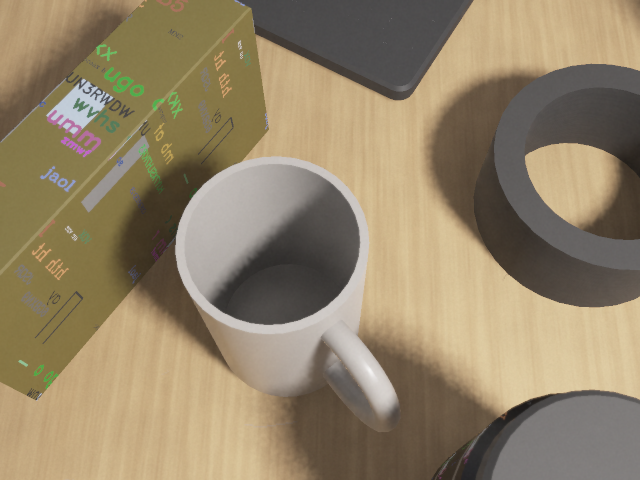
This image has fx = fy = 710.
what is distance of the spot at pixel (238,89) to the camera Approximately 318 millimeters.
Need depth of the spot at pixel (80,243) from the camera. Approximately 276 millimeters.
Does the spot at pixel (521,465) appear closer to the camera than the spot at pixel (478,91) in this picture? Yes.
